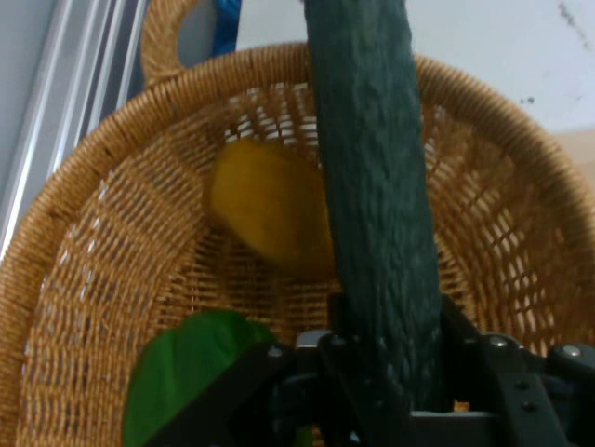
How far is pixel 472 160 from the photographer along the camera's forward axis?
255 millimetres

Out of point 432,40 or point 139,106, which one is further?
point 432,40

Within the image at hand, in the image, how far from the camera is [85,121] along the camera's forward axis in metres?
0.397

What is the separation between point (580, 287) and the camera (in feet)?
0.697

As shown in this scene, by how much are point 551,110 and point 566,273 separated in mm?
134

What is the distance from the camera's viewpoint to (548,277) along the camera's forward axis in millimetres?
231

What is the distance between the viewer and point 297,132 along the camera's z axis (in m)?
0.289

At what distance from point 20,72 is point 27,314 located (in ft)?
0.661

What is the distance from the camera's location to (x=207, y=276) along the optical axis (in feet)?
1.037

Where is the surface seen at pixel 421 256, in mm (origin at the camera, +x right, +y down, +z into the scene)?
(32, 9, 147)

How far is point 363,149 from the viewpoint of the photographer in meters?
0.145

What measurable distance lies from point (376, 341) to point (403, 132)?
5.4 centimetres

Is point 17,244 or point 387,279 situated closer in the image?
point 387,279

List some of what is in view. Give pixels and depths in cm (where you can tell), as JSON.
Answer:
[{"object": "yellowish potato", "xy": [265, 210], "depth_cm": 25.4}, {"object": "green vegetable", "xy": [191, 367]}, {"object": "cucumber", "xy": [376, 187], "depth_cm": 14.4}, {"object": "basket", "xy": [83, 306], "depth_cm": 28.7}]

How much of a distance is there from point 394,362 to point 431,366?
0.011 m

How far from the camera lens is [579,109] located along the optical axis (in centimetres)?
31.4

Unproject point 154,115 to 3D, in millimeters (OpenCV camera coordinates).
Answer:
(-71, -54, 282)

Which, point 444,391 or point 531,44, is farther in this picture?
point 531,44
